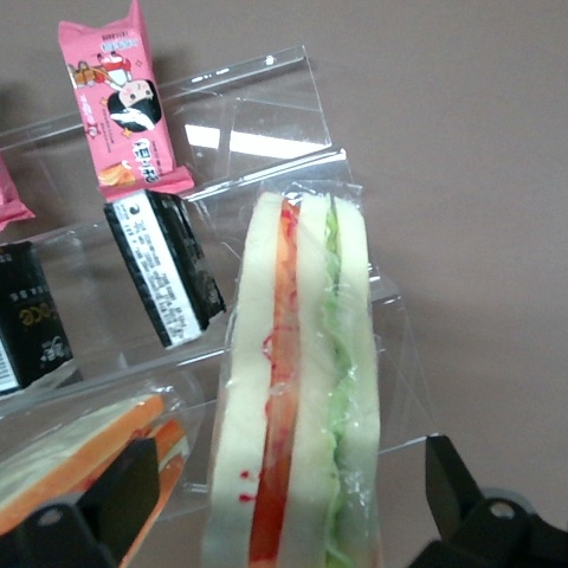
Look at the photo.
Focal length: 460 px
the sandwich at 297,401 depth estimate = 5.5 inches
alignment offset from the gripper axis to the sandwich at 297,401 = right by 0.1 inches, up by 0.8 inches
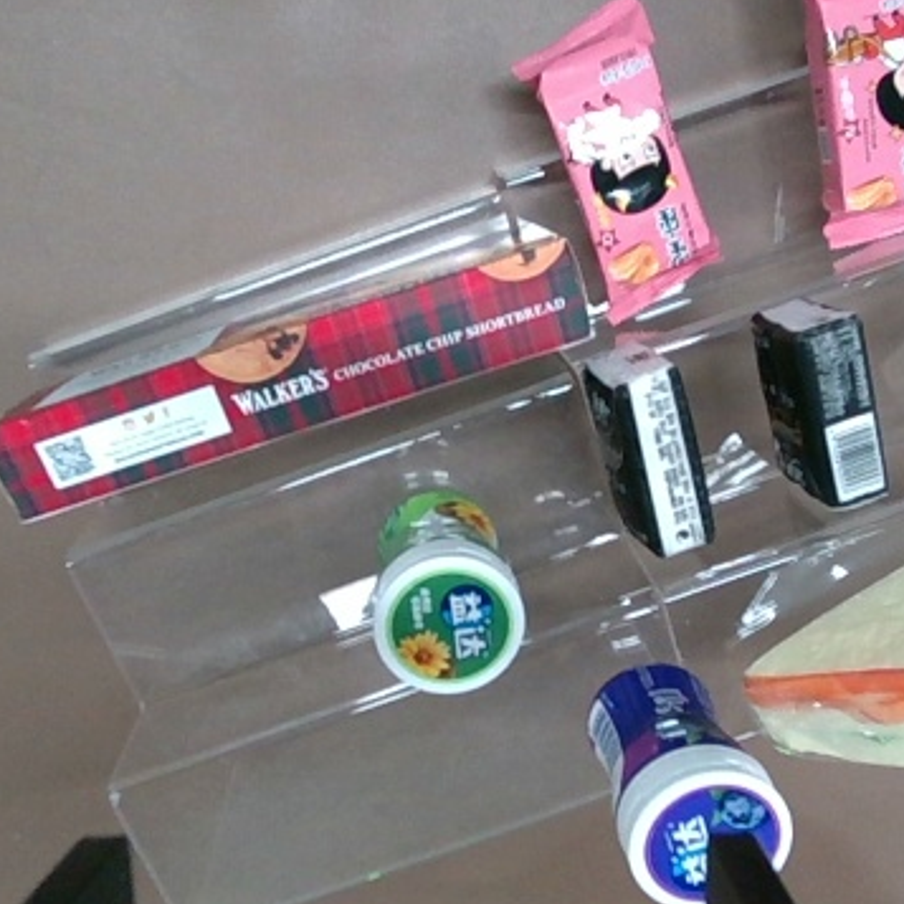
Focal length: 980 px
the blue-capped pot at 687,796 depth estimate = 12.1 inches
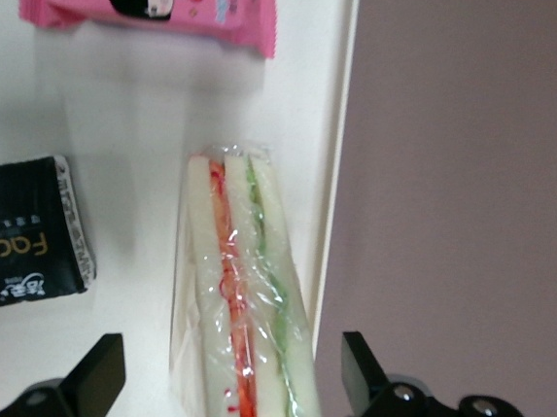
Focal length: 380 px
the sandwich depth estimate = 6.3 inches
